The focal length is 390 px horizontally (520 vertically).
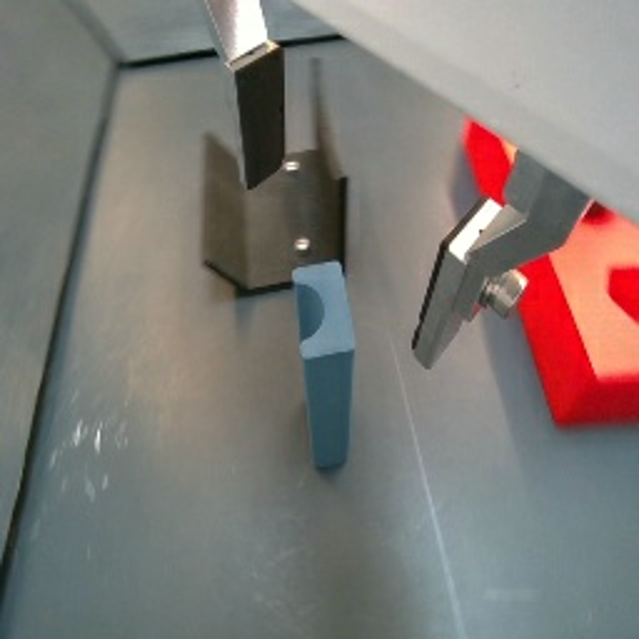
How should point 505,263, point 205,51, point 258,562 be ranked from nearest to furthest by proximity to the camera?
point 505,263, point 258,562, point 205,51

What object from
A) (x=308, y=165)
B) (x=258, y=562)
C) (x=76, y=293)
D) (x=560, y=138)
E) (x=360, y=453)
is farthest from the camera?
(x=308, y=165)

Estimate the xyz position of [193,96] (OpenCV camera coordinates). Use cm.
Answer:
(-13.4, -19.2, 44.0)

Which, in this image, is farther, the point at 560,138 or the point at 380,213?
the point at 380,213

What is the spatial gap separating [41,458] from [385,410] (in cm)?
23.1

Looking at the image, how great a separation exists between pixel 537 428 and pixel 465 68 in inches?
9.25

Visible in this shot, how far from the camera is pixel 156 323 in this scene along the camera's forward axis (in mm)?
303

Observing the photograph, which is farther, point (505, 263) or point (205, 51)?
point (205, 51)

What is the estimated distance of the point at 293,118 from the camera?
1.356 feet

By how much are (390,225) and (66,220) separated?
0.28 m

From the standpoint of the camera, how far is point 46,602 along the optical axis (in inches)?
8.61

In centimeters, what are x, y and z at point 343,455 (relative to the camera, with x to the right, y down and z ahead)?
(1.9, 6.1, 24.0)

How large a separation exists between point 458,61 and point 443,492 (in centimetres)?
20.9

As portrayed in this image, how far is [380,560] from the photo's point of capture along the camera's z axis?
0.22m

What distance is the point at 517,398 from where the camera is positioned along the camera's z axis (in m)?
0.26

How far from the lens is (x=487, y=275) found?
0.330ft

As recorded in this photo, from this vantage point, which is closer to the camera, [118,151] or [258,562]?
[258,562]

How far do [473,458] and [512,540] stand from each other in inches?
1.58

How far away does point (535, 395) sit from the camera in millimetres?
263

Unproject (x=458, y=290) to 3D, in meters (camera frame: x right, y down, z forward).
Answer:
(0.040, -0.006, 0.106)

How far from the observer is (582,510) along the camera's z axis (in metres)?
0.23

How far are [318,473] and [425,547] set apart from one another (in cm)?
7.0

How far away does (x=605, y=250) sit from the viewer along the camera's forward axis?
250mm
